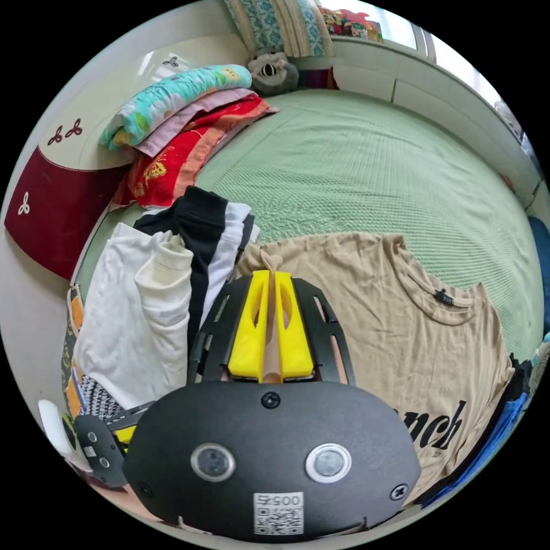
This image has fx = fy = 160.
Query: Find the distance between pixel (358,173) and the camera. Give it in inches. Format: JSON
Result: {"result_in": 10.0}
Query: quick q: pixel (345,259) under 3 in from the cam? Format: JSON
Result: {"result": false}
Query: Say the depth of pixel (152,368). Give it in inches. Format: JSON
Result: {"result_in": 5.8}
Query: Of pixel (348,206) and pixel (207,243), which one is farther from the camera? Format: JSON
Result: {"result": "pixel (348,206)"}
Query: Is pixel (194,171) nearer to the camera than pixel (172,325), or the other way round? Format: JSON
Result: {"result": "pixel (172,325)"}
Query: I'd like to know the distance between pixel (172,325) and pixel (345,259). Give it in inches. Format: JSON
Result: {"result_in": 8.2}
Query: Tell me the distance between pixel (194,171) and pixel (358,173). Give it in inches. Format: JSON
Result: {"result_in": 15.8}
